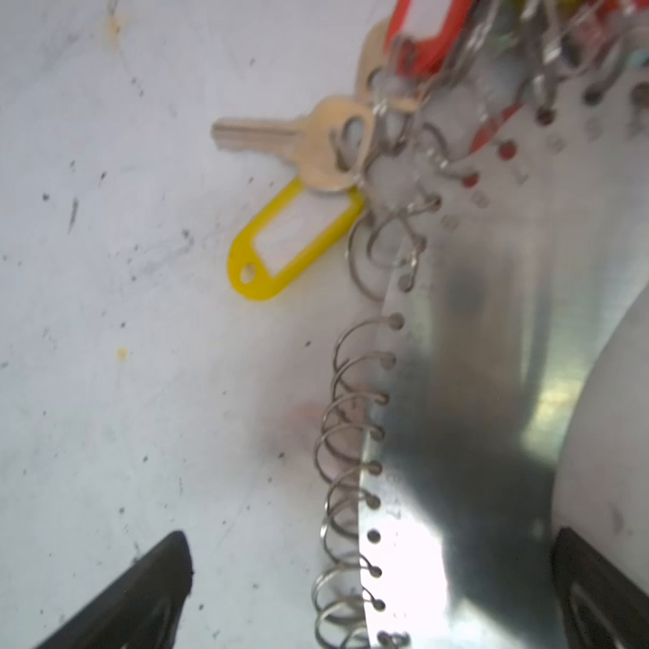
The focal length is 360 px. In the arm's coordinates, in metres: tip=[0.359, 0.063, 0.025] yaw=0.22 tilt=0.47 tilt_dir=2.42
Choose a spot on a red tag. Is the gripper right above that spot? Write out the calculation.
Red tag: at (421, 34)
Where the gripper would land: (375, 527)
Offset right in the image ≈ 0.013 m
Offset up in the image ≈ 0.121 m
Image right, in the arm's axes = (cos(yaw), sin(yaw)) = (cos(0.22), sin(0.22)) = (0.976, 0.218)
Image up, in the arm's axes = (-sin(yaw), cos(yaw)) = (-0.218, 0.976)
Move = offset right × image right + offset up × image up = 0.013 × (0.976, 0.218) + 0.121 × (-0.218, 0.976) = (-0.014, 0.121) m
Target = tip + move = (0.359, 0.063) + (-0.014, 0.121) = (0.345, 0.184) m
Length of the move = √((-0.014)² + 0.121²) = 0.122 m
Lined up (within 0.02 m)? 0.122 ≥ 0.02, so no
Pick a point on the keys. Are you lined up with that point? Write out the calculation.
Keys: at (304, 140)
Where the gripper would land: (375, 527)
Offset right in the image ≈ -0.023 m
Offset up in the image ≈ 0.104 m
Image right, in the arm's axes = (cos(yaw), sin(yaw)) = (cos(0.22), sin(0.22)) = (0.976, 0.218)
Image up, in the arm's axes = (-sin(yaw), cos(yaw)) = (-0.218, 0.976)
Move = offset right × image right + offset up × image up = -0.023 × (0.976, 0.218) + 0.104 × (-0.218, 0.976) = (-0.045, 0.096) m
Target = tip + move = (0.359, 0.063) + (-0.045, 0.096) = (0.314, 0.159) m
Length of the move = √((-0.045)² + 0.096²) = 0.106 m
Lined up (within 0.02 m)? 0.106 ≥ 0.02, so no
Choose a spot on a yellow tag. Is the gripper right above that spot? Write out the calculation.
Yellow tag: at (293, 240)
Where the gripper would land: (375, 527)
Offset right in the image ≈ -0.027 m
Offset up in the image ≈ 0.078 m
Image right, in the arm's axes = (cos(yaw), sin(yaw)) = (cos(0.22), sin(0.22)) = (0.976, 0.218)
Image up, in the arm's axes = (-sin(yaw), cos(yaw)) = (-0.218, 0.976)
Move = offset right × image right + offset up × image up = -0.027 × (0.976, 0.218) + 0.078 × (-0.218, 0.976) = (-0.043, 0.070) m
Target = tip + move = (0.359, 0.063) + (-0.043, 0.070) = (0.316, 0.133) m
Length of the move = √((-0.043)² + 0.070²) = 0.082 m
Lined up (within 0.02 m)? 0.082 ≥ 0.02, so no
